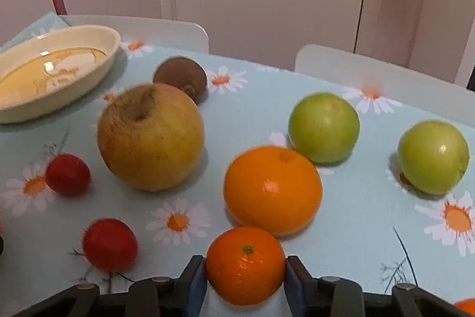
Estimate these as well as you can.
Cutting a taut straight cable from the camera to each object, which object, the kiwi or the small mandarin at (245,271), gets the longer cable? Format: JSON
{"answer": "the kiwi"}
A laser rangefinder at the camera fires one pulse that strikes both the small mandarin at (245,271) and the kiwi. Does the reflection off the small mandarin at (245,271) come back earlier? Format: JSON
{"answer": "yes"}
